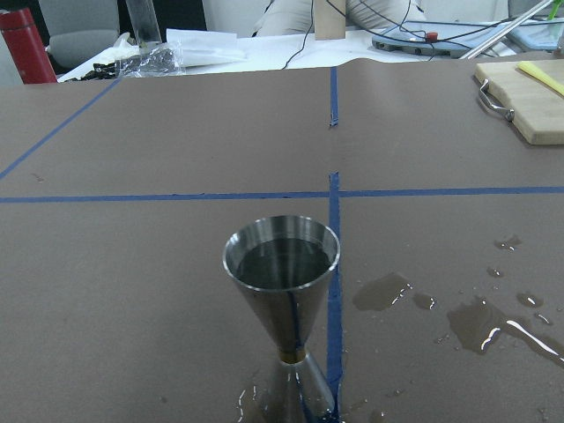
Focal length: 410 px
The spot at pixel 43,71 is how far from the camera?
It's roughly 0.831 m from the lens.
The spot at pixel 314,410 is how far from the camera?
It's roughly 0.227 m from the lens.
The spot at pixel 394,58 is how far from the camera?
It's roughly 1.054 m from the lens.
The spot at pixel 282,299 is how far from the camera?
It's roughly 0.155 m from the lens.
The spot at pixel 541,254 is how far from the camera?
It's roughly 0.312 m from the lens.
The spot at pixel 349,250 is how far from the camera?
It's roughly 0.335 m from the lens.
